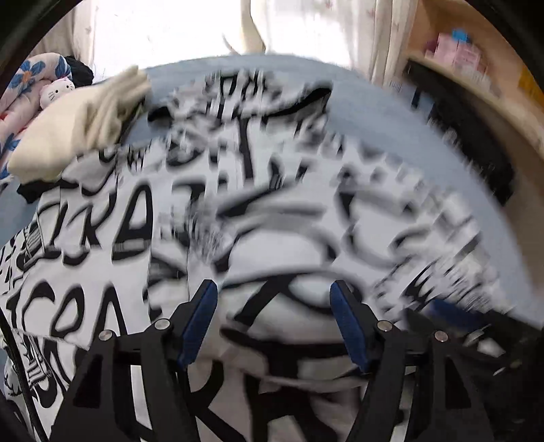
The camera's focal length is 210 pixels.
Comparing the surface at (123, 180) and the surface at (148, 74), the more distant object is the surface at (148, 74).
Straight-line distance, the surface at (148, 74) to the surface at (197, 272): 89 centimeters.
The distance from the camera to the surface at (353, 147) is 30 centimeters.
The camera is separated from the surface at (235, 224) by 19 centimeters.
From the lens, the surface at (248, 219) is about 19 centimeters away.
